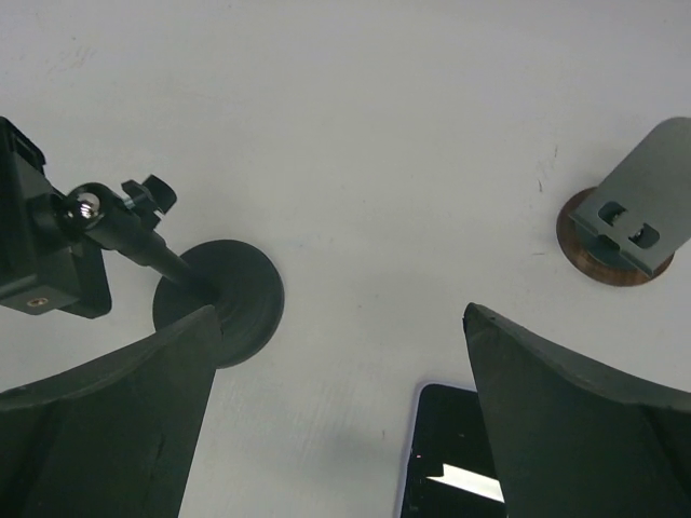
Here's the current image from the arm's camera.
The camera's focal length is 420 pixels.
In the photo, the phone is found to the right of the gripper.
